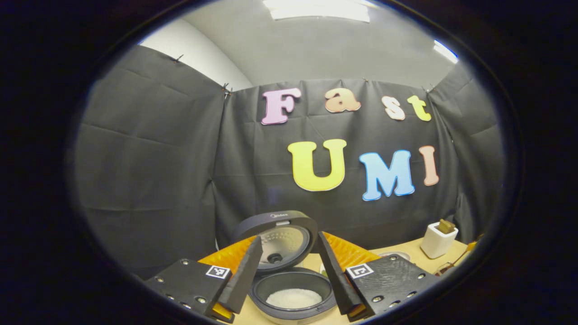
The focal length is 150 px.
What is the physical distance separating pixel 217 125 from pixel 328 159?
88.4 centimetres

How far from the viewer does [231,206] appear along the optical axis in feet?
2.759

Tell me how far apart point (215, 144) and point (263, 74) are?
2420 millimetres

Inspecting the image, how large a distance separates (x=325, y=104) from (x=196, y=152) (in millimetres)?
946

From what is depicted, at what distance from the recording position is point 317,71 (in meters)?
2.154

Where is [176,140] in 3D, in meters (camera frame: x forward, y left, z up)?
(0.659, 0.670, 0.159)

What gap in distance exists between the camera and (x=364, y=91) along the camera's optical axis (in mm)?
876

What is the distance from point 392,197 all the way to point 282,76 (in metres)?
2.980

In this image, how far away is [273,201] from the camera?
806 mm

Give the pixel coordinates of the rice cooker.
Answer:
(292, 311)

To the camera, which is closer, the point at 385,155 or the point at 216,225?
the point at 385,155

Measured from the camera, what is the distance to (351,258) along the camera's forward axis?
0.084 meters

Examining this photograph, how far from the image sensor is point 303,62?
197.5 centimetres

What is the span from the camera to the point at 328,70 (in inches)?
80.77

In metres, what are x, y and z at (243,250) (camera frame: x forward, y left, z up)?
(0.111, 0.044, -0.094)

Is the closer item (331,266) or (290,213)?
(331,266)

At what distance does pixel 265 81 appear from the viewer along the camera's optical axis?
2691 mm

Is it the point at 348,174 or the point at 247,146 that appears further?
the point at 247,146
